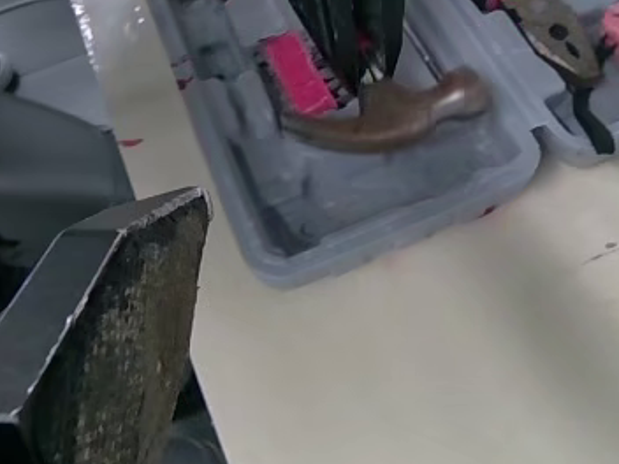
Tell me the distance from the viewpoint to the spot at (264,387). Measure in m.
About 0.245 m

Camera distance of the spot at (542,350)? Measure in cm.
About 23.9 cm

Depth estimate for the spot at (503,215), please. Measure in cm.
About 26.2 cm

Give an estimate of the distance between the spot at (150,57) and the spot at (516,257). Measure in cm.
About 18.6 cm

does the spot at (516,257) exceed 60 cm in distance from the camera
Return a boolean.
False

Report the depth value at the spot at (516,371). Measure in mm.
About 237 mm

